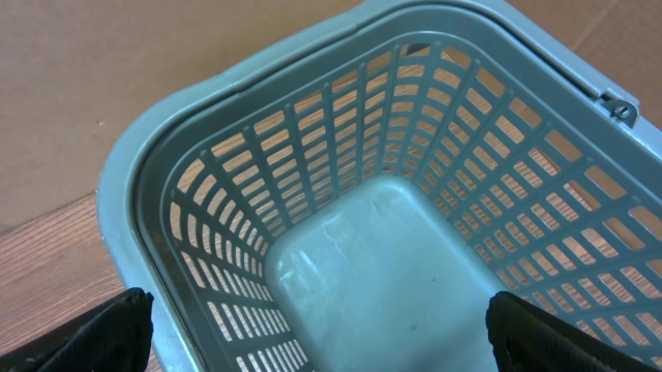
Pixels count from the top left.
Compared with the fingertips, the grey basket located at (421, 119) sits off to the side by 9.7 cm right.
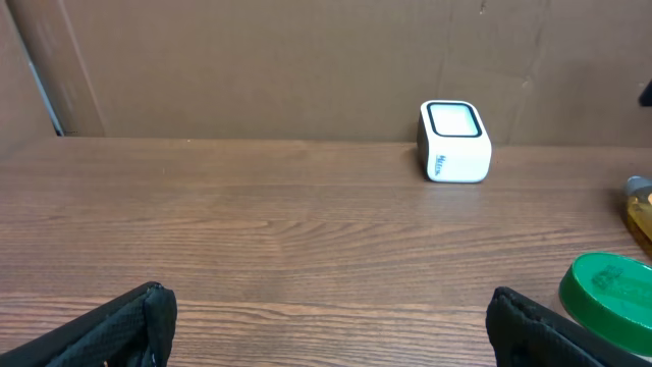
Compared with the fingertips, the ridged green plastic lid sits off to the side by 18.2 cm right.
